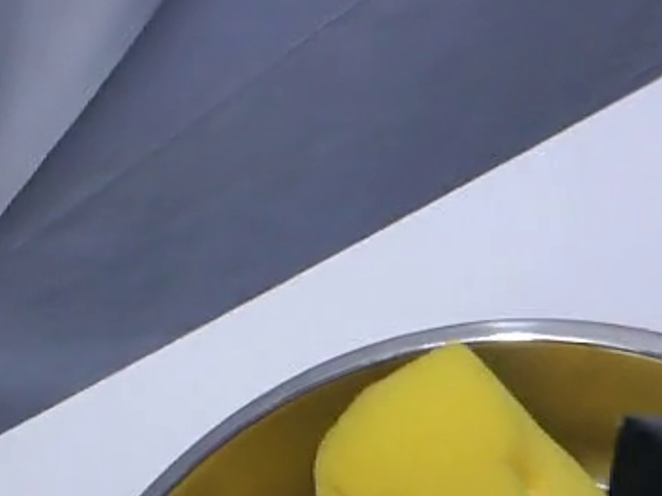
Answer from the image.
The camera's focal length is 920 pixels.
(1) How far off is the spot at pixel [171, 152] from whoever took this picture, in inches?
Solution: 31.2 inches.
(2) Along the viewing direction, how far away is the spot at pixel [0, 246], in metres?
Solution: 0.786 metres.
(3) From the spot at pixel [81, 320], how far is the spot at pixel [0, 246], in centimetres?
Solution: 11.5 centimetres.
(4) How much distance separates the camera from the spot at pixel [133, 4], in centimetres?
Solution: 70.5 centimetres.
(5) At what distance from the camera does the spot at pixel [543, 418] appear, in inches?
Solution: 10.0 inches.
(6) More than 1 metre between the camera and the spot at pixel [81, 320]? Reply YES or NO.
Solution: NO.
